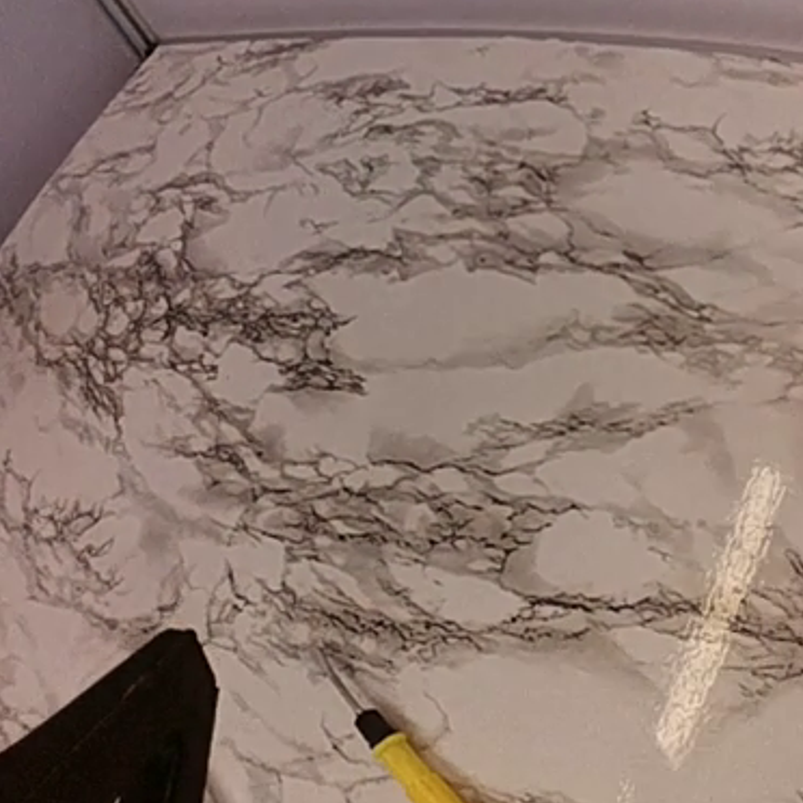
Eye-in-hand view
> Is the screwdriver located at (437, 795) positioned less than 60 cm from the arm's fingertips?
Yep.
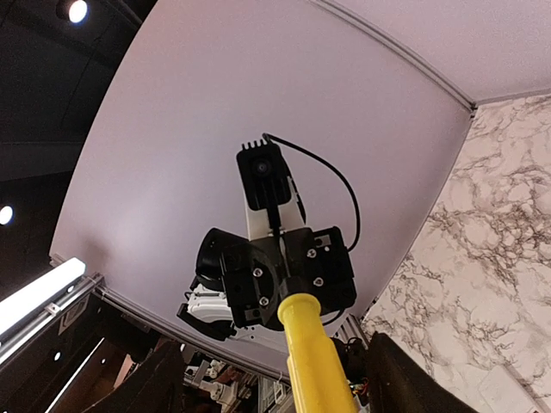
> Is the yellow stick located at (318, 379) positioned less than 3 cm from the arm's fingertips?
Yep.
